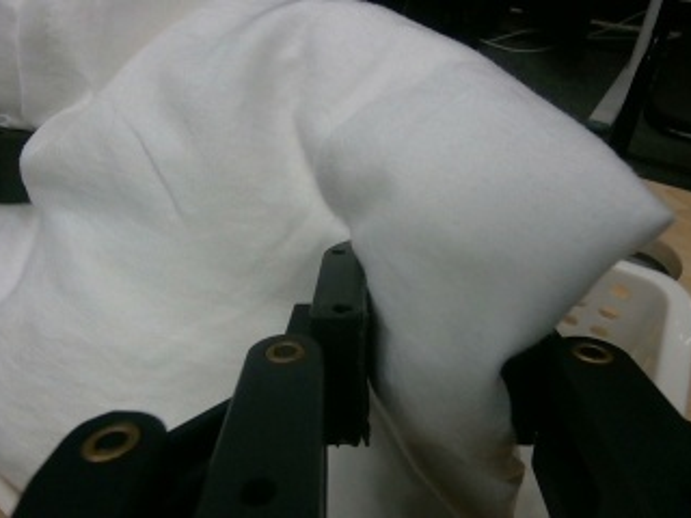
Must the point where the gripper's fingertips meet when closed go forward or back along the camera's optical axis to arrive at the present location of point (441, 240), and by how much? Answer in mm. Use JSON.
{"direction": "back", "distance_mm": 36}

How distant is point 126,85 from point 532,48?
1.911 metres

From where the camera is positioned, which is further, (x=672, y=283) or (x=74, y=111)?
(x=672, y=283)

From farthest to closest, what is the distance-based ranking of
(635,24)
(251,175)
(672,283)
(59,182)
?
(635,24) > (672,283) > (59,182) > (251,175)

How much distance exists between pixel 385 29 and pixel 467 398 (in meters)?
0.073

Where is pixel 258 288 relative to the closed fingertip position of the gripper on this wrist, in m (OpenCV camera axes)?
(-0.035, 0.001, 0.005)

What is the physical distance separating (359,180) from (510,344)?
0.133 feet

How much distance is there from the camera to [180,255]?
122mm

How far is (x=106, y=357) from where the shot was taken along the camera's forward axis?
11.6 cm

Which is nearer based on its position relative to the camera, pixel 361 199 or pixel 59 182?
pixel 361 199

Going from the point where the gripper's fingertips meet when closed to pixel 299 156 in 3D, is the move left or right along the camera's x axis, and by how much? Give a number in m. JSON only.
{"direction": "left", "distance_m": 0.024}

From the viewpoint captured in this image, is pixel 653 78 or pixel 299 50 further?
pixel 653 78

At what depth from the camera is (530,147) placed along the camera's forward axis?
0.234 feet

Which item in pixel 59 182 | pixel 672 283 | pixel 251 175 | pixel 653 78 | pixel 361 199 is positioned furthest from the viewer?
pixel 653 78

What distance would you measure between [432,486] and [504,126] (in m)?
0.067

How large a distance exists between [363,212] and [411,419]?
0.040 metres

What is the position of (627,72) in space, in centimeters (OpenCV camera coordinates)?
(92.9, -61.6, 149.8)

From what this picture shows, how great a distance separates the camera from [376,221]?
0.087m

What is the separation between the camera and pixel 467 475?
0.084m

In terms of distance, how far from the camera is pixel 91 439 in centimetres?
5.8

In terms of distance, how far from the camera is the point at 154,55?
0.126 m

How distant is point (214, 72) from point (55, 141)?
0.054 meters

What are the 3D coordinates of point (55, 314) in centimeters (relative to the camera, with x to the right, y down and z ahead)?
(-7.5, 1.4, 12.3)

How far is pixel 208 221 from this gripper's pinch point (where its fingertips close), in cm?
5.1

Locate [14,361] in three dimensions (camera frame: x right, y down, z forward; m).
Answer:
(-0.084, 0.026, 0.122)

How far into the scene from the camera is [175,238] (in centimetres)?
12.2

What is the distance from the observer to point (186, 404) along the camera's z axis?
0.372 ft
